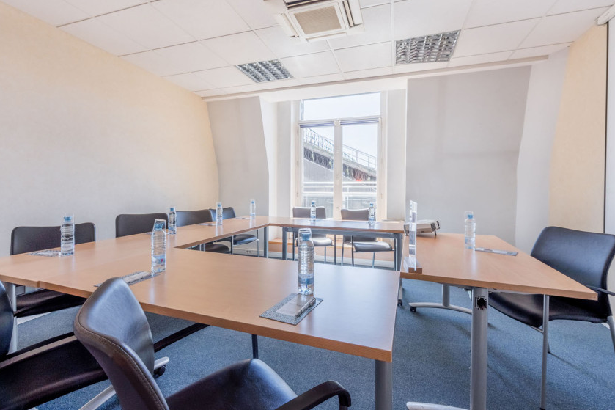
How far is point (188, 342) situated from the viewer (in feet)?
7.42

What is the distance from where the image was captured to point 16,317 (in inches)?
53.5

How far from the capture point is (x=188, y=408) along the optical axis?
3.15 feet

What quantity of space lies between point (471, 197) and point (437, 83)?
5.39ft

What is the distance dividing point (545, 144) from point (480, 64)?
128 cm

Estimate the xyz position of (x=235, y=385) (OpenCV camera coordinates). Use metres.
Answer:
(-0.27, 0.66, 1.08)

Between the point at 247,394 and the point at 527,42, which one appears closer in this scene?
the point at 247,394

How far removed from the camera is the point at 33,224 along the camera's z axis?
2.52 meters

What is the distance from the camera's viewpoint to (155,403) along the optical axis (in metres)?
0.59

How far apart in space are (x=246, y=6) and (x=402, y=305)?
10.5ft

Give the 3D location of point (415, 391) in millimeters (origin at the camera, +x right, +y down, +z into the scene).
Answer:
(647, 1114, 1803)

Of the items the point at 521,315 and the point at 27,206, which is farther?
the point at 27,206

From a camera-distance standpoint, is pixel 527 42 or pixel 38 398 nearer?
pixel 38 398

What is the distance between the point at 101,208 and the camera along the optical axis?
3.13 m

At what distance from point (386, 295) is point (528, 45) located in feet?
11.4

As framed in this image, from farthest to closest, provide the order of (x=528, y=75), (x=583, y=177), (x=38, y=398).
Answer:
1. (x=528, y=75)
2. (x=583, y=177)
3. (x=38, y=398)

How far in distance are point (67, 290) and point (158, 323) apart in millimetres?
1543

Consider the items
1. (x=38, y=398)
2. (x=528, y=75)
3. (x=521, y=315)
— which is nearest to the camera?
(x=38, y=398)

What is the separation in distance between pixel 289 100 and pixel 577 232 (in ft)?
14.4

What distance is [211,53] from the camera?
3.13 metres

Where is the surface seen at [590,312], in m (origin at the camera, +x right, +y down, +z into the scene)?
(1.66, 0.62, 1.78)

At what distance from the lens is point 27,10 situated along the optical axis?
7.62 ft

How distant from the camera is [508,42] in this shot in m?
3.00
